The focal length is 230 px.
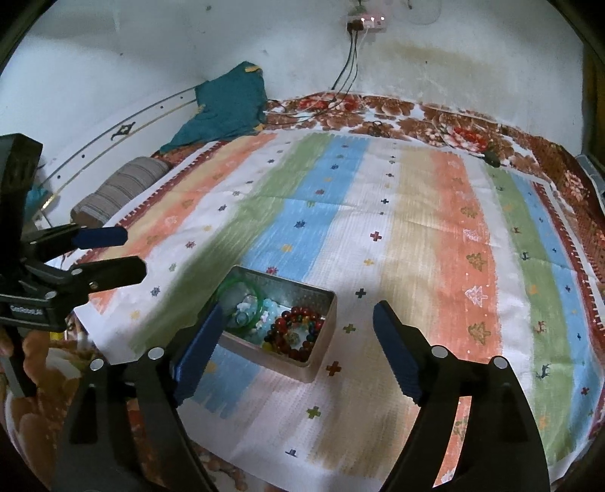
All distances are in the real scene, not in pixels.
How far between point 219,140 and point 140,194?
0.394 m

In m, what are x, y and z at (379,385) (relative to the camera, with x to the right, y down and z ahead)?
(0.088, 0.157, 0.222)

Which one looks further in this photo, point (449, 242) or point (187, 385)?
point (449, 242)

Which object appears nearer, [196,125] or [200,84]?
[196,125]

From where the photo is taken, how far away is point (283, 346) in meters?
0.274

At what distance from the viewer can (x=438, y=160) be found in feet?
1.841

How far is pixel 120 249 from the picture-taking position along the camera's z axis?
17.52 inches

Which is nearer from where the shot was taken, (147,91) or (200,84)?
(147,91)

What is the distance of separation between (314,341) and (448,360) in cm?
22.1

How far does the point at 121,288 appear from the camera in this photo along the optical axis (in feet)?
1.170

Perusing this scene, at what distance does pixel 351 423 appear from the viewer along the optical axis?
0.192m

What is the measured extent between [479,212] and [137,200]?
955 millimetres

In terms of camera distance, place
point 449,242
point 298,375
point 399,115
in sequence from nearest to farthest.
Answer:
point 298,375
point 449,242
point 399,115

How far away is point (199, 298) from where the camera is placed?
33.5 centimetres

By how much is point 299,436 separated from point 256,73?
1.343 metres

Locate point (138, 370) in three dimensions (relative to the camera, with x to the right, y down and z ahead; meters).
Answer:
(-0.060, 0.045, 0.061)

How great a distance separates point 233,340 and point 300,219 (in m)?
0.275

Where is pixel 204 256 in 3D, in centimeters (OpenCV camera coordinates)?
(-17.8, 1.6, 40.0)

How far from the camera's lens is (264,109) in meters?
0.961

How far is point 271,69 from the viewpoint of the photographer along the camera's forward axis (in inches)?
36.27

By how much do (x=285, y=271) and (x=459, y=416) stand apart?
329 mm

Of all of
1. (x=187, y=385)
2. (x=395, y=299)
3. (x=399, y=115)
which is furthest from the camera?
(x=399, y=115)

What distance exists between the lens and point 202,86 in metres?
1.021
